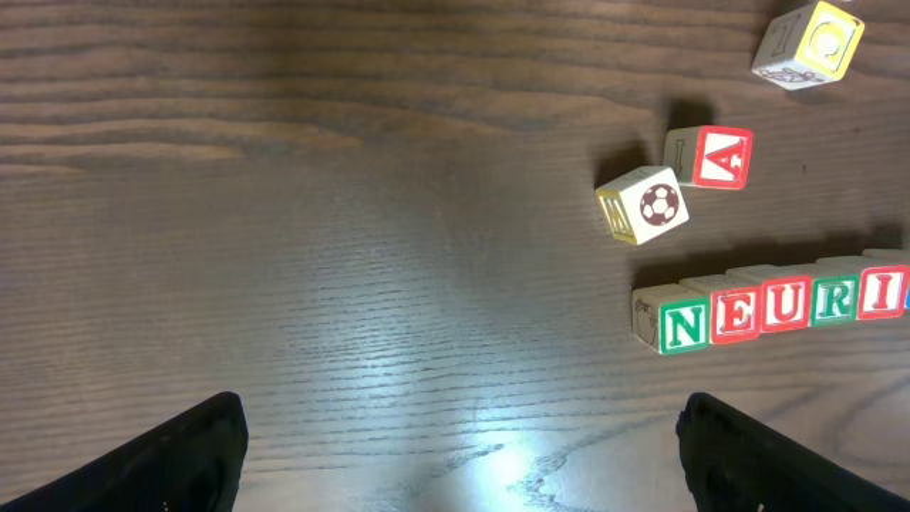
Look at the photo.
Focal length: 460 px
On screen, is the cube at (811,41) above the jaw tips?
yes

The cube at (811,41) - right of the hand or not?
yes

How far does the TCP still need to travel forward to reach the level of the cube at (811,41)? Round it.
18 centimeters

